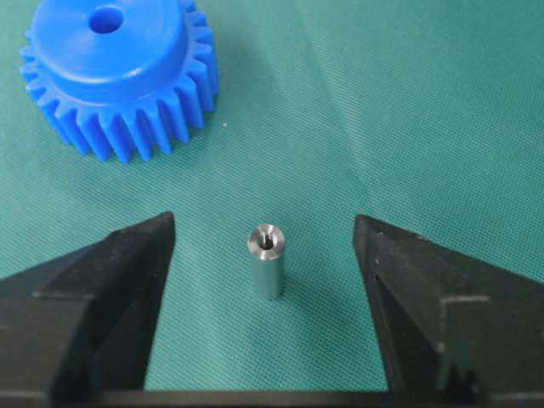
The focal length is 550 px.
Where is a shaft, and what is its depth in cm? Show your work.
Pixel: (267, 259)
Endpoints: (253, 262), (284, 262)
Size in the image = 284 - 253 = 31 px
Real size ≈ 1.0 cm
Depth = focal length * real size / size in the image = 550 * 1.0 / 31 = 17.7 cm
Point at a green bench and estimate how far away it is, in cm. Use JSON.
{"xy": [409, 110], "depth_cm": 24.6}
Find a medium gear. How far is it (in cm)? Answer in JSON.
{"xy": [119, 76], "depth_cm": 20.2}
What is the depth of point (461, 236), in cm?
22.0
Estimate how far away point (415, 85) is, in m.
0.25
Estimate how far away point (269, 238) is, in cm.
17.2
